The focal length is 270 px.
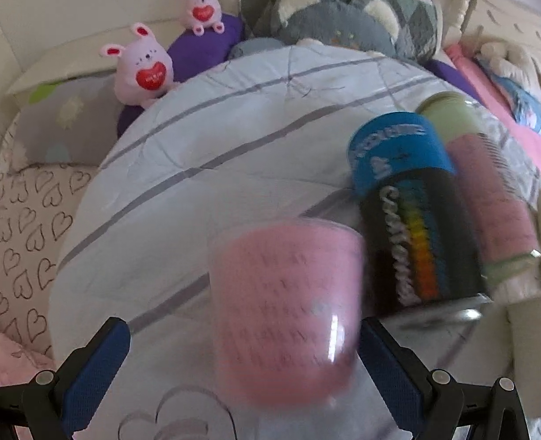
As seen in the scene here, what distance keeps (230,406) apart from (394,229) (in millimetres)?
115

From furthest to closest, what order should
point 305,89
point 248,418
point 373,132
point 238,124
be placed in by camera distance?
point 305,89 → point 238,124 → point 373,132 → point 248,418

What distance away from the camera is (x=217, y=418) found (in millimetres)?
106

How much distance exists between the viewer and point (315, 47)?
11.37 inches

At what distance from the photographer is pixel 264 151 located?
0.626ft

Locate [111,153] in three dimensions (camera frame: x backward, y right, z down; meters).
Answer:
(-0.192, -0.129, -0.058)

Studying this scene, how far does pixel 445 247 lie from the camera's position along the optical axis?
0.099 m

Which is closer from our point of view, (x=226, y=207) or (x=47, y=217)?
(x=226, y=207)

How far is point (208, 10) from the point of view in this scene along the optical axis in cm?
56.1

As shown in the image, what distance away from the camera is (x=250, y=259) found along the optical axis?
0.315 feet

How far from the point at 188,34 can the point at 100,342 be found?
773mm

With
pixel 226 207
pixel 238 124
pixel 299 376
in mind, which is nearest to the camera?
pixel 299 376

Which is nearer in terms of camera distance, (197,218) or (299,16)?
(197,218)

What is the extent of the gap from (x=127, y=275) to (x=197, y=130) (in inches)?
4.76

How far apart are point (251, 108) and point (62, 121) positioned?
820 mm

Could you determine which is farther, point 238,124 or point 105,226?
point 238,124

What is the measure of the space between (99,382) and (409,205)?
0.145 m

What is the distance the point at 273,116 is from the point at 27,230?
33.25 inches

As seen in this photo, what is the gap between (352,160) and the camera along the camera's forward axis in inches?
6.26

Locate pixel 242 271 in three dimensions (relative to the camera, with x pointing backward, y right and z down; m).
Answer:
(-0.097, -0.010, 0.019)

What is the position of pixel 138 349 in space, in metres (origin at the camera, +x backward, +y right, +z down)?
(-0.119, -0.068, 0.067)

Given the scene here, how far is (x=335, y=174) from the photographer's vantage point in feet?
0.608

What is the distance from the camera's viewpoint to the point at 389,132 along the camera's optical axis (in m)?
0.135
